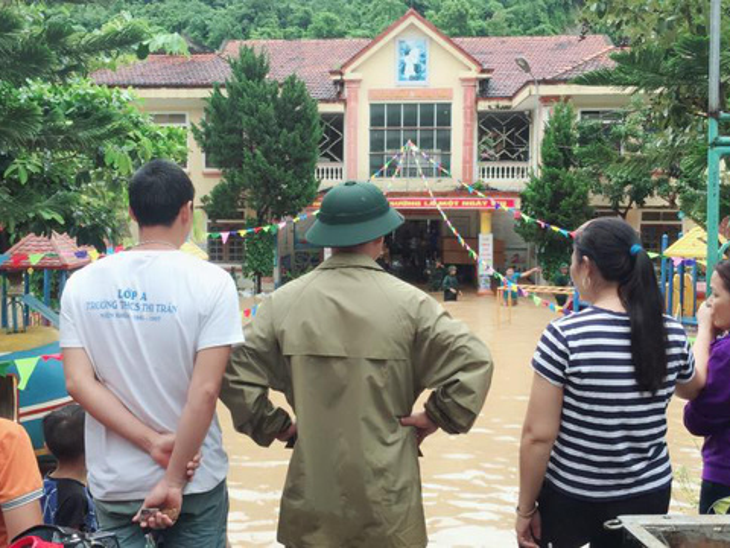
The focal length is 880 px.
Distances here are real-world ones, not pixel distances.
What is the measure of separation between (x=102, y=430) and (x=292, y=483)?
53 cm

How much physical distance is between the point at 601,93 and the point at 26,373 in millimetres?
19831

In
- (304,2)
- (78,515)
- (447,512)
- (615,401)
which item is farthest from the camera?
(304,2)

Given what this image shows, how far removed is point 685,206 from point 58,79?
3360 mm

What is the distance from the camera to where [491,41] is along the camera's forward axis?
2763cm

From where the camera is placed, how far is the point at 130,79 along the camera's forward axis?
23.6 meters

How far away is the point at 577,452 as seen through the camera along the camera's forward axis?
2.51 meters

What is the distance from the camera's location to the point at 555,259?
68.8 feet

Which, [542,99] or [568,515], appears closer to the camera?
[568,515]

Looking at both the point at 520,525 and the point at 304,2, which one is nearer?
the point at 520,525

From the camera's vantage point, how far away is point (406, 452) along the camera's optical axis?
242cm

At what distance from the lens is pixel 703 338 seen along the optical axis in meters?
2.75

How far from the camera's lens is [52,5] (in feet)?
11.4

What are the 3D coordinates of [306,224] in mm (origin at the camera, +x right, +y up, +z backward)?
(-1580, 1332, -23776)

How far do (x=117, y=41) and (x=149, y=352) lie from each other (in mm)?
1802

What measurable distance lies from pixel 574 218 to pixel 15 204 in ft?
59.1

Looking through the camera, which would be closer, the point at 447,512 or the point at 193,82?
the point at 447,512

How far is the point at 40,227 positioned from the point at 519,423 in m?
5.27

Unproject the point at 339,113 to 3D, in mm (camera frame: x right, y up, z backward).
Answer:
(-684, 4355, -23975)

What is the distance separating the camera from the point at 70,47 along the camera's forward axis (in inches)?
138

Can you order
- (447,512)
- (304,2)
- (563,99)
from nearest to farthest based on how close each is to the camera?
1. (447,512)
2. (563,99)
3. (304,2)

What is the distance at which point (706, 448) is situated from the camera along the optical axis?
2.76 meters

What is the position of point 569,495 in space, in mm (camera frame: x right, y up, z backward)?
(579, -627, -2522)
